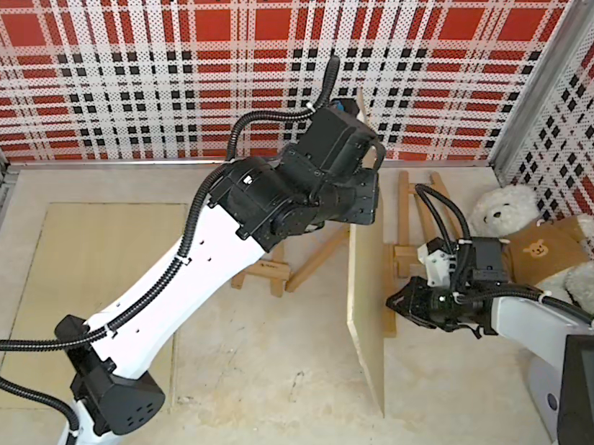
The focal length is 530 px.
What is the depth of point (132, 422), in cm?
52.8
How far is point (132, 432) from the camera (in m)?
0.546
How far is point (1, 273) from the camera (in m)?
1.044
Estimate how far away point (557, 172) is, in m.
1.071
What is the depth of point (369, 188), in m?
0.616
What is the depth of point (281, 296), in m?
1.010
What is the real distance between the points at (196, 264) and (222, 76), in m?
0.707
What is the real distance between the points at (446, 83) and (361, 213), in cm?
65.6
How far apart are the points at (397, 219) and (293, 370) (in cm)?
41.9
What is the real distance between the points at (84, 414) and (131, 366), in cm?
11.9
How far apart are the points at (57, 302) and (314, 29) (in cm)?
71.4
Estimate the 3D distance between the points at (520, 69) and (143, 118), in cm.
80.4
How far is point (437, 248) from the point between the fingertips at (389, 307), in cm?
13.9
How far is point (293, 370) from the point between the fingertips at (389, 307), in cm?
20.7
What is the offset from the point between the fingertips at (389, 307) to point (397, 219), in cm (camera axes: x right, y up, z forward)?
7.4, 15.4, 19.0
